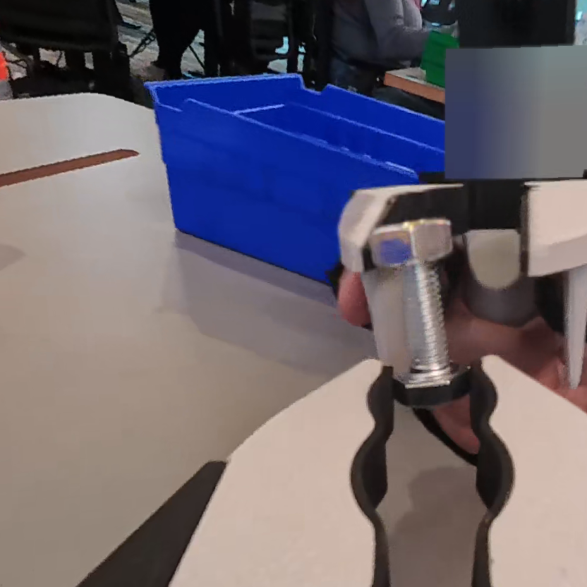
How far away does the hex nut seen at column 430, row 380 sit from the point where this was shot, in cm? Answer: 11.9
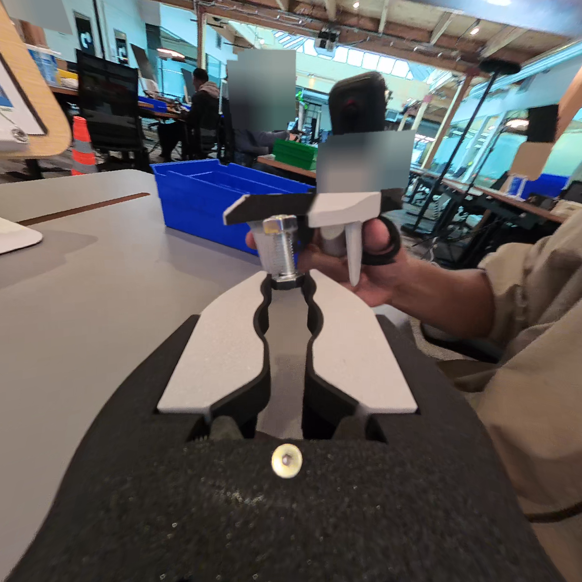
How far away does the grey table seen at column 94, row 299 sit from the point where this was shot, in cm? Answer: 26.9
